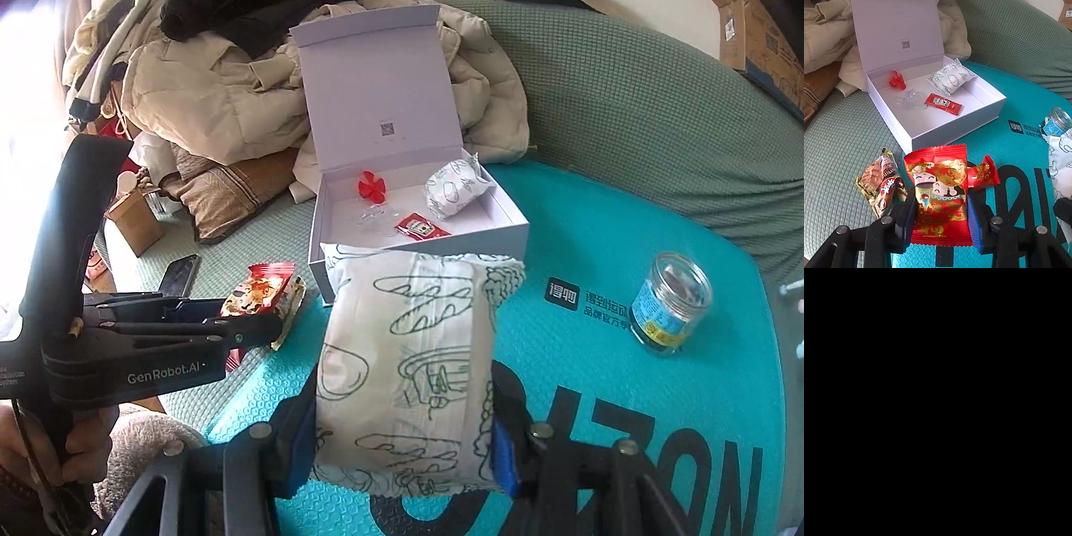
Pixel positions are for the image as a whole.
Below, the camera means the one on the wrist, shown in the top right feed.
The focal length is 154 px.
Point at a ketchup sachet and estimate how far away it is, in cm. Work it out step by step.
Position in the image: (943, 104)
Edges: (927, 98), (960, 110)
Apparent size = √((960 - 927)² + (110 - 98)²) = 35 px
Actual size ≈ 7.5 cm
Depth = focal length · actual size / apparent size = 154 · 7.5 / 35 = 33.0 cm
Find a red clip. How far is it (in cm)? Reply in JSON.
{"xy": [897, 81], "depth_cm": 32.0}
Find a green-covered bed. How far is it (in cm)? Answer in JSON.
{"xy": [829, 139], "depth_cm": 24.2}
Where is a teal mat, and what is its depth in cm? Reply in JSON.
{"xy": [919, 264], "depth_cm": 15.9}
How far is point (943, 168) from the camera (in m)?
0.117
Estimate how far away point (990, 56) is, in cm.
48.9
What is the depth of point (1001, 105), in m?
0.294
